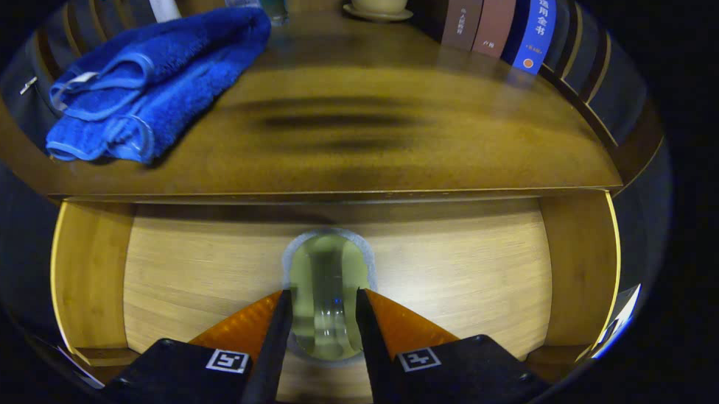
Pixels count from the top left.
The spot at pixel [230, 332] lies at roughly 80mm from the camera.
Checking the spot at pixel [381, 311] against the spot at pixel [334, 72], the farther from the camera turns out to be the spot at pixel [334, 72].
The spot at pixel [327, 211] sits 211mm from the camera.
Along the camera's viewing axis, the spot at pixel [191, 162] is 96mm out.
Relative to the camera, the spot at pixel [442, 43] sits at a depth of 179mm.
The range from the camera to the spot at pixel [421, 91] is 130mm.
